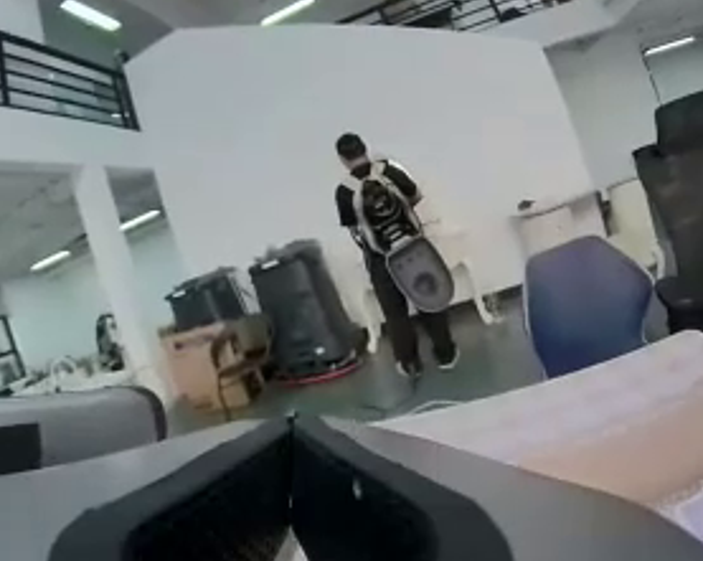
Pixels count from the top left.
Q1. Is the distance from the camera to the spot at [432, 62] greater than the distance to the spot at [607, 275]? Return a boolean.
A1. True

Q2. Is the distance from the camera to the spot at [498, 376] greater than the distance to the spot at [379, 351]? Return a boolean.
A2. False

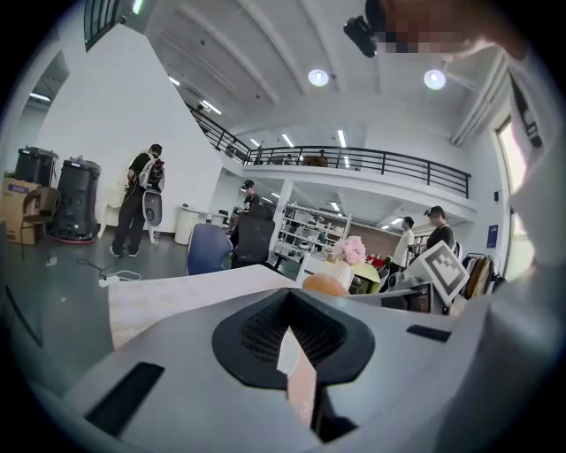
Q3. Is the distance from the camera to the spot at [207, 271] greater than the distance to the spot at [355, 172]? Return a boolean.
A3. False

Q4. Is the distance from the camera to the spot at [170, 155] greater than the distance to the spot at [187, 178]? Return a boolean.
A4. False

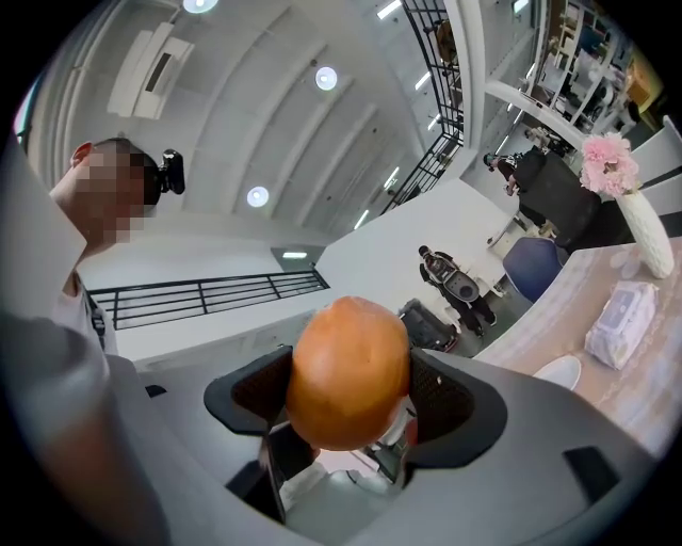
Q5. Is the distance from the camera to the spot at [491, 237] greater than the distance to the spot at [250, 145]? Return a boolean.
A5. False

Q6. Is the distance from the camera to the spot at [401, 279] greater than the distance to the spot at [291, 208]? Return a boolean.
A6. False

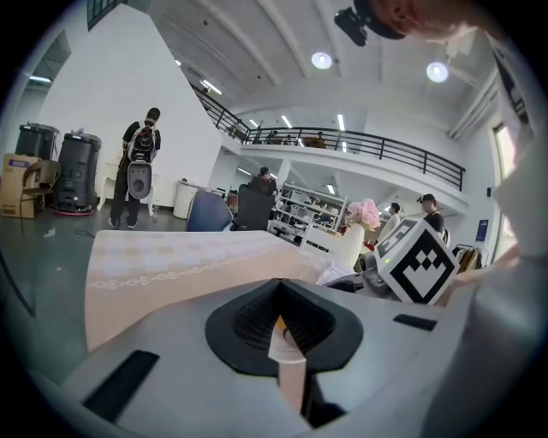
Q7. Is the distance from the camera to the spot at [365, 144] greater than the distance to the spot at [270, 208]? Return a boolean.
A7. True

Q8. Is the distance from the camera to the spot at [200, 159] greater than the distance to the spot at [177, 221]? Return a boolean.
A8. True

